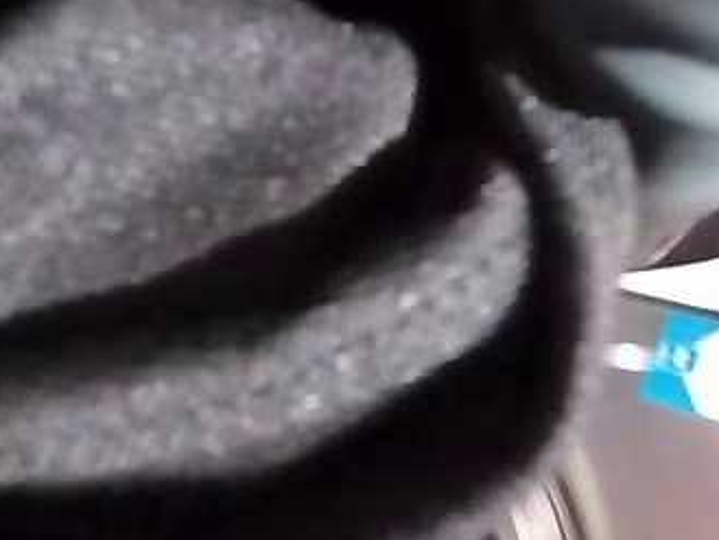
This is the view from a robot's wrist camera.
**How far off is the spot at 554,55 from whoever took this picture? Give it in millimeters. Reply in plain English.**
The depth of the spot at 554,55 is 69 millimeters.

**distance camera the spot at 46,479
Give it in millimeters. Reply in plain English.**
In this image, the depth of the spot at 46,479 is roughly 58 millimeters.

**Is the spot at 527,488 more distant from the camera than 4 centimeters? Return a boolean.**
True

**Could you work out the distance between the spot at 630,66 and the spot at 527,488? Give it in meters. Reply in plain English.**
The spot at 630,66 and the spot at 527,488 are 0.040 meters apart.

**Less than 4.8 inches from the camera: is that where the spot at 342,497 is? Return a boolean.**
True

